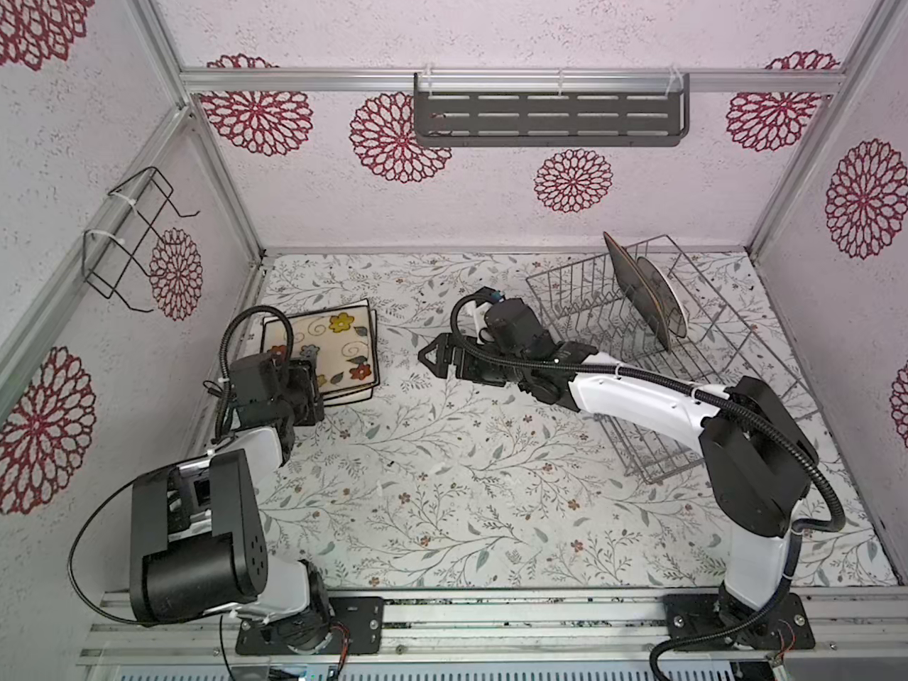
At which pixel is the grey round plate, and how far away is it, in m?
(666, 295), 0.917 m
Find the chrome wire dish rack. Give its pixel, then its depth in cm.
(648, 303), 104.7 cm
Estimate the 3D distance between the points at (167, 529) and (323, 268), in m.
0.810
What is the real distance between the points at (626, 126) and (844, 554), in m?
0.784
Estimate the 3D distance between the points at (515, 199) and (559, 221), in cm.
12.5
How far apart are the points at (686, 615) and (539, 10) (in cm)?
95.8
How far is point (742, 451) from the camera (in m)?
0.485
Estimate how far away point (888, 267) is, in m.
0.892
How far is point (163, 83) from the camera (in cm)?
91.7
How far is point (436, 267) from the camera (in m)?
1.211
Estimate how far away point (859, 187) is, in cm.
95.1
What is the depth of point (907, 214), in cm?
85.1
